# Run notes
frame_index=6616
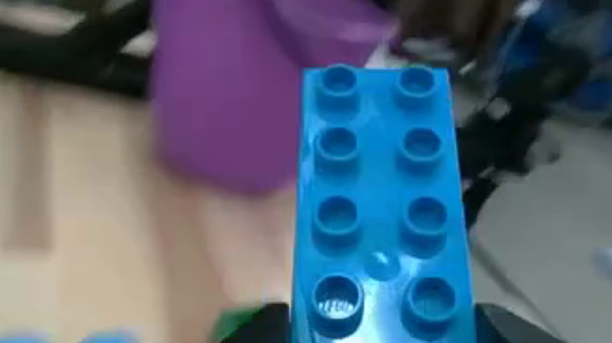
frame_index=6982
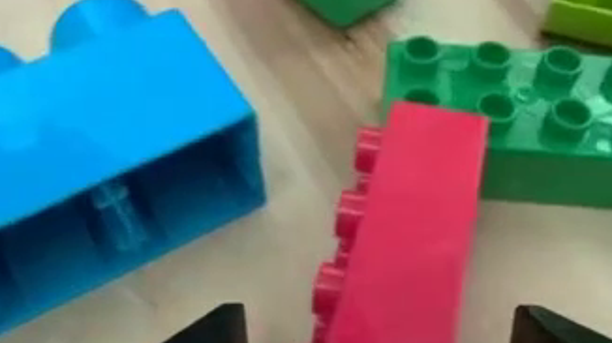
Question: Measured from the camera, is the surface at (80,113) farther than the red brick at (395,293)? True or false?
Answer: true

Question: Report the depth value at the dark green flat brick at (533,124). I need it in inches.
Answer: 5.2 inches

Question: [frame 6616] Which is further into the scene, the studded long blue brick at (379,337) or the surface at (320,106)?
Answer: the surface at (320,106)

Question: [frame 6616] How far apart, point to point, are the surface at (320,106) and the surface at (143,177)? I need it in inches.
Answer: 11.5 inches

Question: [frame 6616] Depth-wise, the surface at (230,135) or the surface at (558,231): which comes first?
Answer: the surface at (230,135)

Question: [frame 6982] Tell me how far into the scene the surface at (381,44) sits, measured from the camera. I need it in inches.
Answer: 7.0 inches

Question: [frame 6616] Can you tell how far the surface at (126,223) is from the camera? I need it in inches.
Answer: 13.8 inches

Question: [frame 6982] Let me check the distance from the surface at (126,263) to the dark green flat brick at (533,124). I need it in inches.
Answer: 3.7 inches

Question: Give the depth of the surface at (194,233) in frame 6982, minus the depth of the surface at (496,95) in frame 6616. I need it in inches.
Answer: -21.1 inches

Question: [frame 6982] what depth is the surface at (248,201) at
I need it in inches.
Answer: 5.6 inches

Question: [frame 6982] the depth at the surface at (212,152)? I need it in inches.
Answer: 5.8 inches

